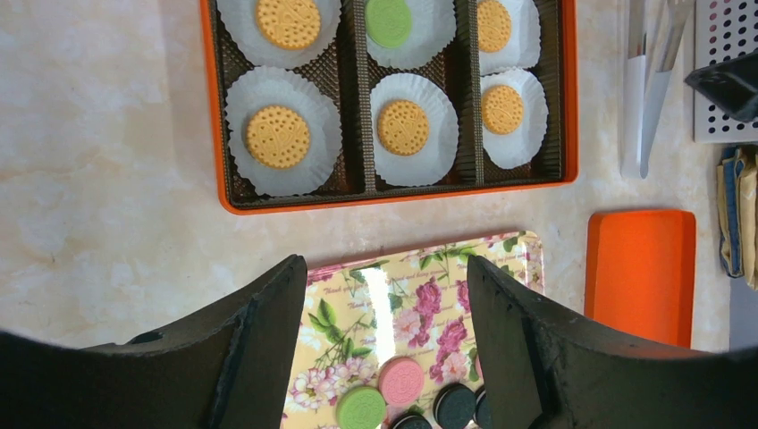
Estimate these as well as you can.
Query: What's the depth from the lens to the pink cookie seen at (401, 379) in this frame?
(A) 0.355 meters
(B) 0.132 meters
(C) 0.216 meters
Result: A
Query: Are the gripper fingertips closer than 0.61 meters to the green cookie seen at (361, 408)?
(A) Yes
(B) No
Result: A
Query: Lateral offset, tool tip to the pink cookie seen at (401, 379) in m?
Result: right 0.015 meters
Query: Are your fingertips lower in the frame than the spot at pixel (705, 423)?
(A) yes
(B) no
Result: B
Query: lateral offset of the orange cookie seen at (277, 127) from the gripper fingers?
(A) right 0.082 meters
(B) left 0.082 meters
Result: B
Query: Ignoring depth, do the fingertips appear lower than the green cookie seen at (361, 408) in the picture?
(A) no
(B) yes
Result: A
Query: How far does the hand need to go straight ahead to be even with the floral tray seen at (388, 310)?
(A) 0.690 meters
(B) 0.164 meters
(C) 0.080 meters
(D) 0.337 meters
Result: C
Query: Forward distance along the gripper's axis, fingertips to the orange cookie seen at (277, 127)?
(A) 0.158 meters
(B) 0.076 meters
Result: A
